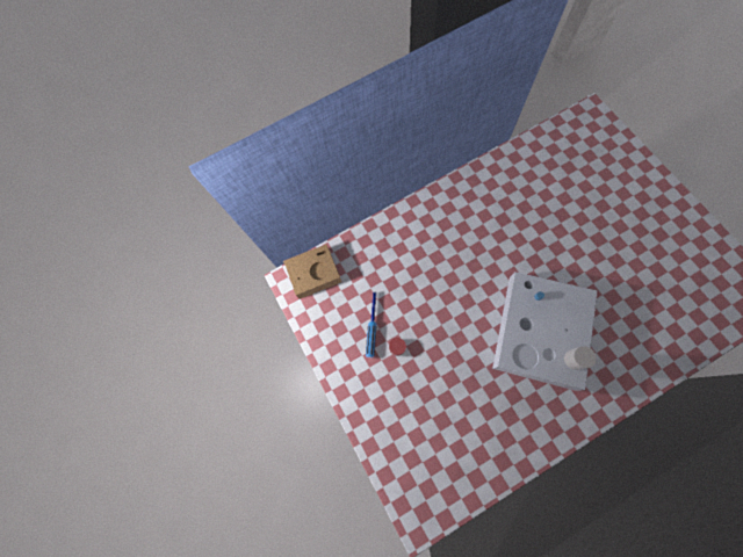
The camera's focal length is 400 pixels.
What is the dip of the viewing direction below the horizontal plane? 72 deg
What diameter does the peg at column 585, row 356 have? 4.1 centimeters
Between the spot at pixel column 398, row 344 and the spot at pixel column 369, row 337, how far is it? 6.6 centimeters
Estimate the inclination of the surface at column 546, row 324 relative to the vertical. 90 deg
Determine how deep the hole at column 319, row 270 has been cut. 1.1 centimeters
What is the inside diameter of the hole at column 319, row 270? 4.5 centimeters
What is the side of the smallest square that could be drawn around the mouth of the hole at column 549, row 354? 2.6 centimeters
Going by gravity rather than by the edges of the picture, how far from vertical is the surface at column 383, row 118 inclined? 0 deg
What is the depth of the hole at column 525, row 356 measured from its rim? 0.6 centimeters
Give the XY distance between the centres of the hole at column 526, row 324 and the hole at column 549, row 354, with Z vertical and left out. 7.5 centimeters
